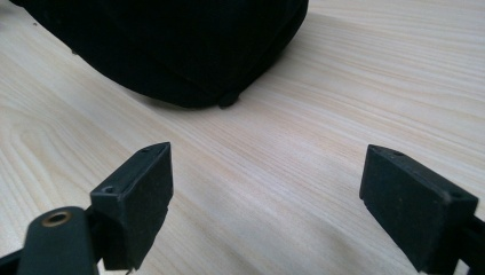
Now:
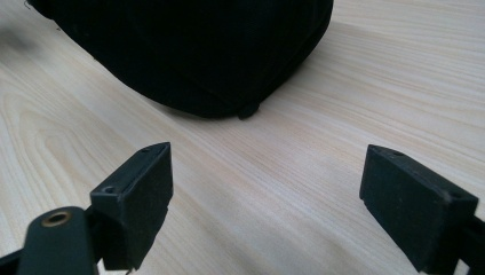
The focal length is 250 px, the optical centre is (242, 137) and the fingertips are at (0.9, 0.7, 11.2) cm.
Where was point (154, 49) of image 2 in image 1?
[129, 36]
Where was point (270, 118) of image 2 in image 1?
[251, 107]
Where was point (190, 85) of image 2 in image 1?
[167, 73]
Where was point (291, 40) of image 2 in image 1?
[267, 28]
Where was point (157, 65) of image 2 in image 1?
[132, 53]
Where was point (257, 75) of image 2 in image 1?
[236, 62]
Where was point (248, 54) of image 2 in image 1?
[225, 41]
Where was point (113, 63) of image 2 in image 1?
[89, 52]
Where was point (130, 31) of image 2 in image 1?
[104, 18]
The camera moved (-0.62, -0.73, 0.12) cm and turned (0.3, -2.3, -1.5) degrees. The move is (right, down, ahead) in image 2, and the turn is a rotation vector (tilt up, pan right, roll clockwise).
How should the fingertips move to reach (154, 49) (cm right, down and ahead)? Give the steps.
In image 1: (129, 36)
Lens distortion: small
Corrected for the turn = (129, 36) rotated by (-0.3, 2.3, 1.5) degrees = (144, 36)
Shift in y = 36 − 49 = -13 px
Pixels from centre = 36 − 137 = -101 px
Depth = (focal length × move down − pixels from centre × move ahead) / shift = (250 × (-0.73) − (-101) × 0.12) / (-13) = (-182.5 − (-12.12)) / (-13) = -170.38 / (-13) = 13.1 cm
Right of the camera = (x − centre x) × depth / focal length = (154 − 242) × 13.1 / 250 = -4.6 cm
Down from the camera = (y − centre y) × depth / focal length = (49 − 137) × 13.1 / 250 = -4.6 cm
From the fingertips = (right, down, depth) − fingertips = (-4.6, -4.6, 13.1) − (0.9, 0.7, 11.2) = (-5.5, -5.3, 1.9) cm
Between the fingers? no
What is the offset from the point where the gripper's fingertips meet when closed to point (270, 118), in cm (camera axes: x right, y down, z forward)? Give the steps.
In image 1: (251, 107)
Lens distortion: small
Corrected for the turn = (251, 107) rotated by (-0.3, 2.3, 1.5) degrees = (262, 109)
Shift in y = 109 − 118 = -9 px, too small to triangulate
Depth ≈ 18.0 cm
Right of the camera = (x − centre x) × depth / focal length = (270 − 242) × 18.0 / 250 = 2.0 cm
Down from the camera = (y − centre y) × depth / focal length = (118 − 137) × 18.0 / 250 = -1.4 cm
From the fingertips = (right, down, depth) − fingertips = (2.0, -1.4, 18.0) − (0.9, 0.7, 11.2) = (1.1, -2.1, 6.8) cm
Between the fingers? no
